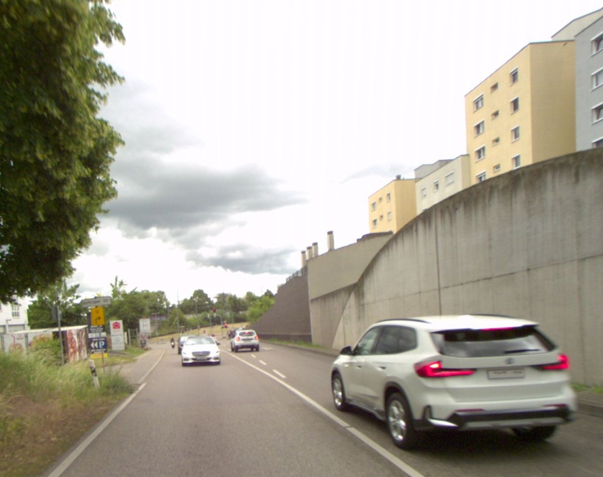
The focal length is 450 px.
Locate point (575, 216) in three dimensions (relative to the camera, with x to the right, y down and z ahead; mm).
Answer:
(4660, -236, 9448)

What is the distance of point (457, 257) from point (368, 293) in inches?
291

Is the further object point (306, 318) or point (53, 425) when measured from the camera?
point (306, 318)

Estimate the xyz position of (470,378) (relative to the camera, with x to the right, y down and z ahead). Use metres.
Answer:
(1.57, 1.34, 4.52)

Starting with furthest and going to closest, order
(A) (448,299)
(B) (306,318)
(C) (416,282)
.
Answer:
(B) (306,318) → (C) (416,282) → (A) (448,299)

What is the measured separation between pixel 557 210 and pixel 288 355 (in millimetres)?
12318

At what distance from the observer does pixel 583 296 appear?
358 inches

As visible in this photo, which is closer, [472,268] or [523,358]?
[523,358]

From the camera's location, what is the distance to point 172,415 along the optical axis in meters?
8.29

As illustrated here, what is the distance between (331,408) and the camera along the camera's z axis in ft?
25.0

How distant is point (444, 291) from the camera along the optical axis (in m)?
14.0

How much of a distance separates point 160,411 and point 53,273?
11.9ft

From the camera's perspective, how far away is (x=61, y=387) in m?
8.88

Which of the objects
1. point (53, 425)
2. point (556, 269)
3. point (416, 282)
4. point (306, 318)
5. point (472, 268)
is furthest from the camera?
point (306, 318)

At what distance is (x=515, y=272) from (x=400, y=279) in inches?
244

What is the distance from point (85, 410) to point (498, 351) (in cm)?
787

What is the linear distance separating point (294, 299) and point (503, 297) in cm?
3224

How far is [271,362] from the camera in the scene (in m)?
17.0

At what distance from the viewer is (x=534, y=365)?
4.54 metres

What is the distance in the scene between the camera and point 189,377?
15.5 m

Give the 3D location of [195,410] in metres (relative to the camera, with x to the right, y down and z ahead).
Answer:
(-2.25, 3.58, 8.88)

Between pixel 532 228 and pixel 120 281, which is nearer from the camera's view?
pixel 532 228

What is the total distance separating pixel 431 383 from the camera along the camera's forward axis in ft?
15.9
